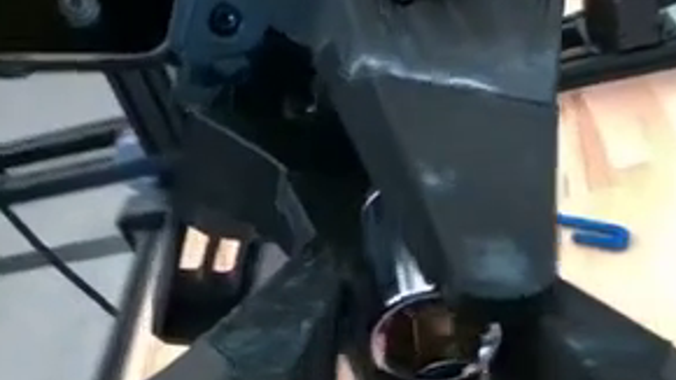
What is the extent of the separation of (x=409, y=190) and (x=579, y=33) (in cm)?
51.7

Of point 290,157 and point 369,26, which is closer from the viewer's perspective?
point 369,26

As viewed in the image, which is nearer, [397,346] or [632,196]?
[397,346]

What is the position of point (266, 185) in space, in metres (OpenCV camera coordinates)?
(-0.013, -0.001, 0.142)

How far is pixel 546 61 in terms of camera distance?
0.116 metres

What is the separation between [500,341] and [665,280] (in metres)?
0.349

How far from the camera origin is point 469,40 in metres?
0.116

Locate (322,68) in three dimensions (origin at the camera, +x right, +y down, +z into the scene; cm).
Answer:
(-0.2, -1.9, 11.5)

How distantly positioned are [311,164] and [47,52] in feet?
0.198

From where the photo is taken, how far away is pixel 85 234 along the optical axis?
1.928 meters

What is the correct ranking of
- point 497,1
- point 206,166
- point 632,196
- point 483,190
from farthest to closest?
1. point 632,196
2. point 206,166
3. point 497,1
4. point 483,190

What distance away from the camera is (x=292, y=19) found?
4.78 inches

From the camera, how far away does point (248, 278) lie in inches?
7.92

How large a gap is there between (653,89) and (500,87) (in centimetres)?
46.5

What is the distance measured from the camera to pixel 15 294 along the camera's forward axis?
183.3cm

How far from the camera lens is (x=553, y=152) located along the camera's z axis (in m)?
0.106

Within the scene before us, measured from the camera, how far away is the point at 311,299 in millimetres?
86

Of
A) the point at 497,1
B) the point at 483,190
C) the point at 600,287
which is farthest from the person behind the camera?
the point at 600,287

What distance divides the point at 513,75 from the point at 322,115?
0.055 meters

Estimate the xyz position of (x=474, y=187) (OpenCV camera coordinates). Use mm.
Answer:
(18, 0, 98)

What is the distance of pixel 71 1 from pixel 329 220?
0.236ft

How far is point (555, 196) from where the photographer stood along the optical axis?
101 mm

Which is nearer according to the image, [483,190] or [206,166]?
[483,190]
